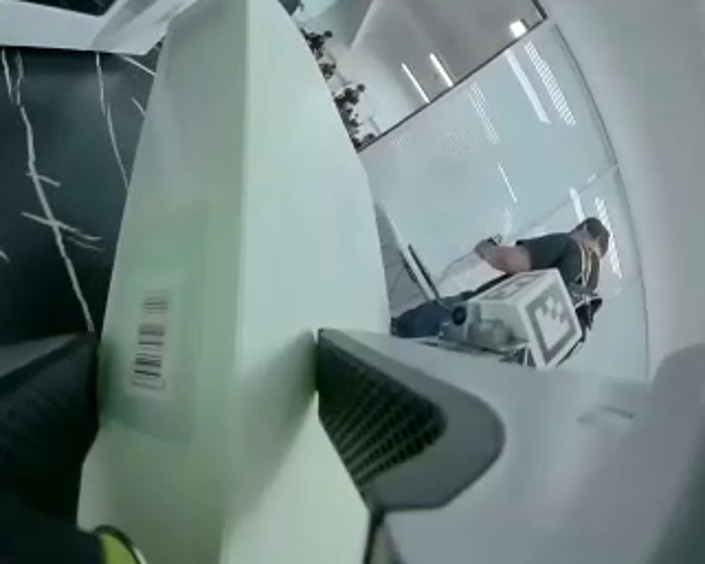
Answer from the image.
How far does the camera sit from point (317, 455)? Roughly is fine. It's roughly 0.11 meters from the lens.
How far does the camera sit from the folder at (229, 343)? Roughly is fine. It's roughly 0.08 meters from the lens.
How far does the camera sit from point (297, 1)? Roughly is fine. It's roughly 0.82 meters from the lens.
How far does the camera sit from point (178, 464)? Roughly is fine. It's roughly 0.07 meters from the lens.
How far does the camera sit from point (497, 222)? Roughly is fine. It's roughly 2.53 meters from the lens.
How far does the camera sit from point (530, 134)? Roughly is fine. It's roughly 2.21 meters from the lens.
